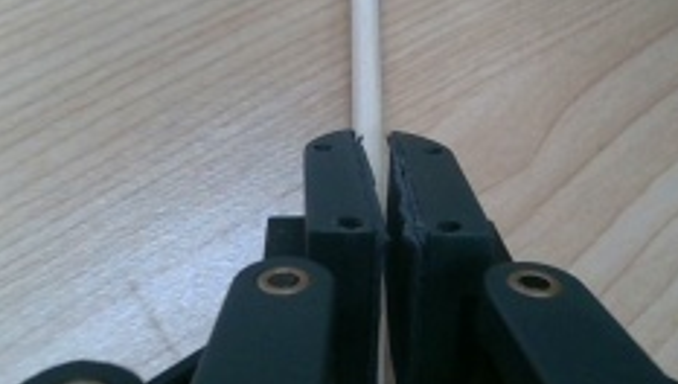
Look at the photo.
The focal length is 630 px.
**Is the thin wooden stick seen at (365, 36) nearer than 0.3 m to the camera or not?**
yes

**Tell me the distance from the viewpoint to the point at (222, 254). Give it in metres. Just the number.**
0.111

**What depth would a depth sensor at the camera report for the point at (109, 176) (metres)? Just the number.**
0.114

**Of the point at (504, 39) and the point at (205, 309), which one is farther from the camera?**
point at (504, 39)

